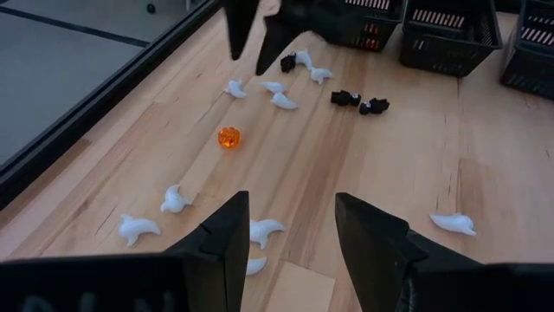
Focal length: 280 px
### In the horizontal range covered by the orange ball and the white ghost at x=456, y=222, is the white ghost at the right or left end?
Right.

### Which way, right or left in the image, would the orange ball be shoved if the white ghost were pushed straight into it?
Left.

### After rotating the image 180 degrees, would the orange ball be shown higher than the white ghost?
No.

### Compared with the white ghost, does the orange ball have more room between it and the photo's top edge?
No.

